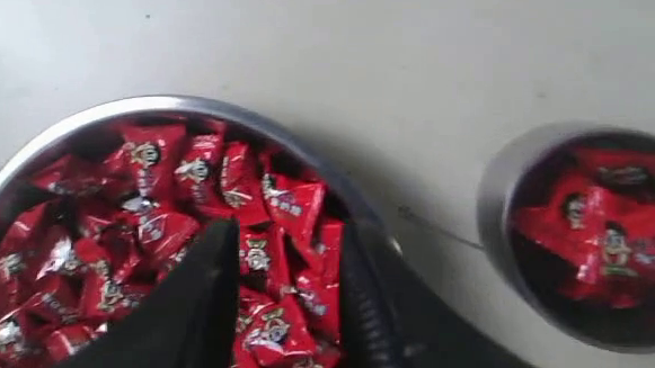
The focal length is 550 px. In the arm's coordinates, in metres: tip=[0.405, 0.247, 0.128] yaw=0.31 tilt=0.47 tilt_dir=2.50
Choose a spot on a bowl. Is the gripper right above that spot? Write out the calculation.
Bowl: pixel (80, 134)
Where the gripper would land: (362, 197)
Error right in the picture ≈ -0.133 m
Error up in the picture ≈ 0.023 m
Picture right, in the arm's axes = (cos(yaw), sin(yaw)) = (cos(0.31), sin(0.31)) = (0.952, 0.305)
Picture up, in the arm's axes = (-sin(yaw), cos(yaw)) = (-0.305, 0.952)
Move = error right × picture right + error up × picture up = -0.133 × (0.952, 0.305) + 0.023 × (-0.305, 0.952) = (-0.134, -0.019) m
New position = tip + move = (0.405, 0.247) + (-0.134, -0.019) = (0.271, 0.228) m
Length of the move = √((-0.134)² + (-0.019)²) = 0.135 m
Lined up (within 0.02 m)? 0.135 ≥ 0.02, so no
